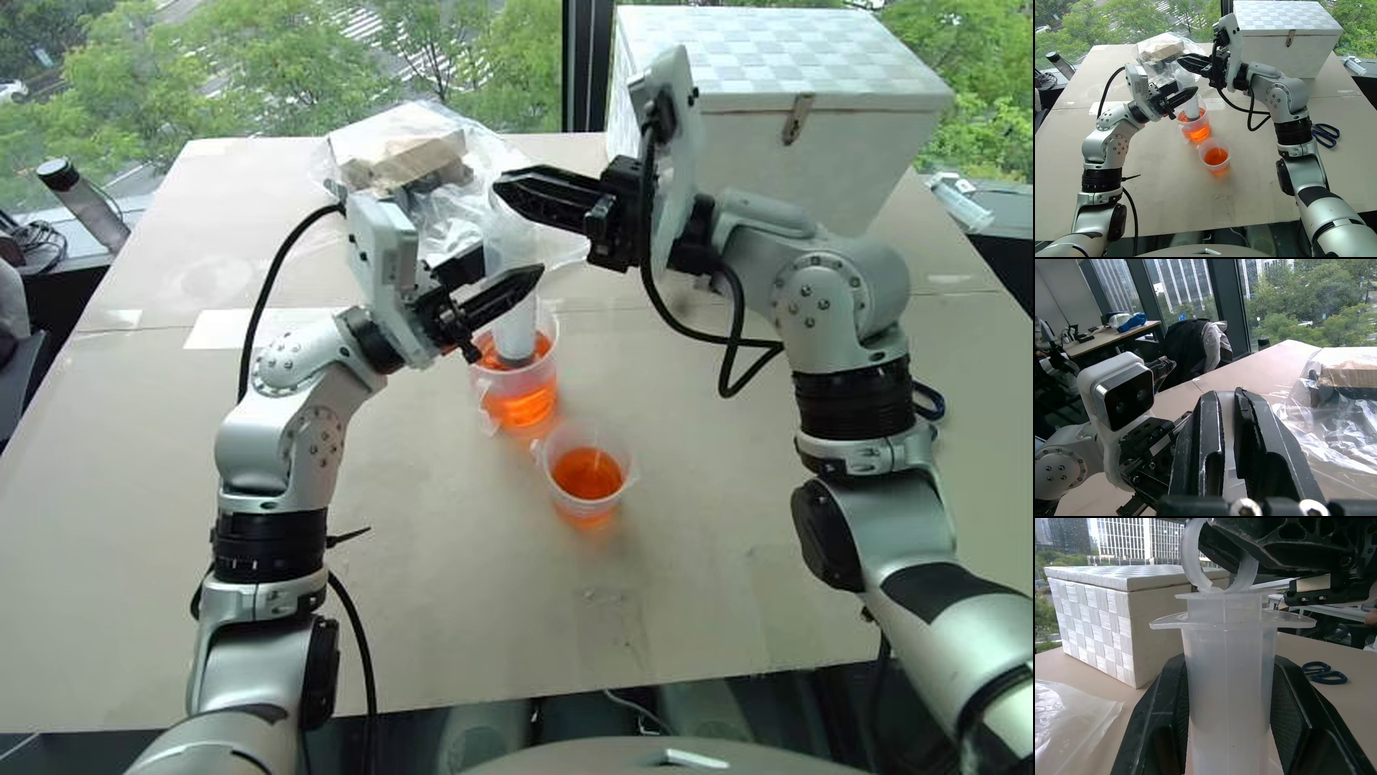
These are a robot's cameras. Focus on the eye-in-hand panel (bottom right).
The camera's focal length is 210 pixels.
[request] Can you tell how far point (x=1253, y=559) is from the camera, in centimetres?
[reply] 8.0
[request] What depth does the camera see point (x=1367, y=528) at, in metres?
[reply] 0.075
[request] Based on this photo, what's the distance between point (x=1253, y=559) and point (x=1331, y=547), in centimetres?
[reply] 2.7
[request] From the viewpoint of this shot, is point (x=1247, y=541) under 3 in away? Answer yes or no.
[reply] yes
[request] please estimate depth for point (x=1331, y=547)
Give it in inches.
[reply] 2.9
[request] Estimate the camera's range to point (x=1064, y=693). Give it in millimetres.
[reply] 265
